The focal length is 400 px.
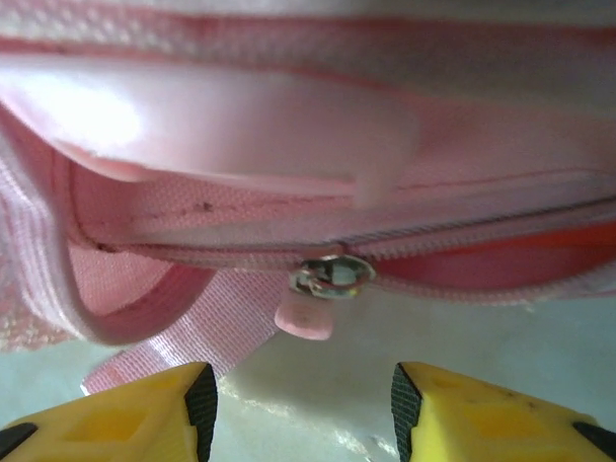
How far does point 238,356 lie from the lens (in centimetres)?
12.3

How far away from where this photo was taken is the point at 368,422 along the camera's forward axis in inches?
4.68

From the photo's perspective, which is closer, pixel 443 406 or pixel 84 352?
pixel 443 406

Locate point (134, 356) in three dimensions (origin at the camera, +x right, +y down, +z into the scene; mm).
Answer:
(-56, 40, 127)

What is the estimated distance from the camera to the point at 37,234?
65mm

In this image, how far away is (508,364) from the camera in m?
0.11

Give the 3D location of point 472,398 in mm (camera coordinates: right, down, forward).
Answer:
(30, 30, 72)

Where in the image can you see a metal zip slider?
(331,274)

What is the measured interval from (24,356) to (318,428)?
0.10 metres

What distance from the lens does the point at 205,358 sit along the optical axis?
124mm

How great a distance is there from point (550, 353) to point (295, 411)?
7.6 cm

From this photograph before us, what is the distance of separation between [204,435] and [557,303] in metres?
0.10

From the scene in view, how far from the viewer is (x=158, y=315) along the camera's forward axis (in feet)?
0.30

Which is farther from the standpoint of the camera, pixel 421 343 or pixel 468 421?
pixel 421 343

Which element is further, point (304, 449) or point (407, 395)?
point (304, 449)

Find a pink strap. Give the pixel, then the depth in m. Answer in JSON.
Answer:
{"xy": [196, 333], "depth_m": 0.124}

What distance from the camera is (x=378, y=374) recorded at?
4.67 inches

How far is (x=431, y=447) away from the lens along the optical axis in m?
0.07

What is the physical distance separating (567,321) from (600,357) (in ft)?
0.04
